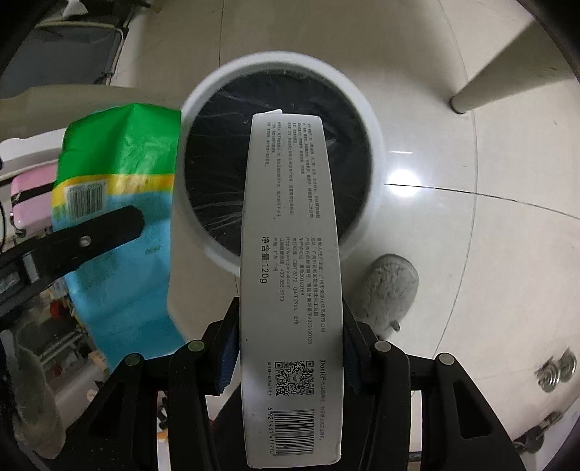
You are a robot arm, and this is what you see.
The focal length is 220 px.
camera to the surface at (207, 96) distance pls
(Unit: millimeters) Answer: approx. 202 mm
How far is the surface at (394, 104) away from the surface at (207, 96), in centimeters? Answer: approx. 31.2 cm
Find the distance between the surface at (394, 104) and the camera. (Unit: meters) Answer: approx. 0.307 m
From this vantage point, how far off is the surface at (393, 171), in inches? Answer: approx. 13.9 in
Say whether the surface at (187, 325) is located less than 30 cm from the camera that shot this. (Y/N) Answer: N
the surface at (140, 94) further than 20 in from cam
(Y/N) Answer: N
